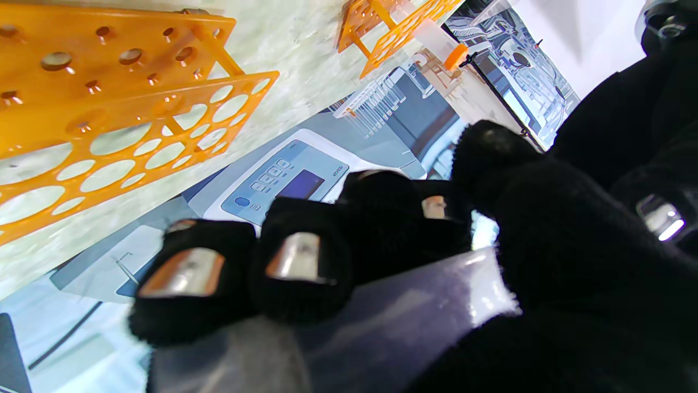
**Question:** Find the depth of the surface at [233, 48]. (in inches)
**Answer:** Roughly 9.7 inches.

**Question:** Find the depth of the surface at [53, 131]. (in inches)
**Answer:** Roughly 4.4 inches.

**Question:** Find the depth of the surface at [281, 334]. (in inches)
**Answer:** Roughly 2.4 inches.

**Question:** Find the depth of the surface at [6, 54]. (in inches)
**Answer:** Roughly 4.8 inches.

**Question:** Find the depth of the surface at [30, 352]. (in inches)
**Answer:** Roughly 16.0 inches.

